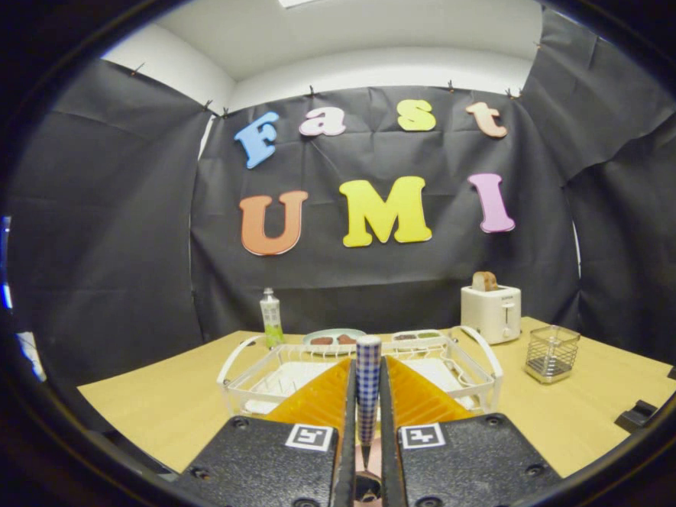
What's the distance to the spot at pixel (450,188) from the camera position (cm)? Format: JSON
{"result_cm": 91.9}
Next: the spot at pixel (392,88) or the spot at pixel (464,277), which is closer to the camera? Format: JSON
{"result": "spot at pixel (464,277)"}
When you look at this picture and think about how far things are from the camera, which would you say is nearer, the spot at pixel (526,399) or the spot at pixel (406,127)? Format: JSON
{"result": "spot at pixel (526,399)"}
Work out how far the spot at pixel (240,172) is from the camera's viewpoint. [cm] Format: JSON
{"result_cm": 106.7}
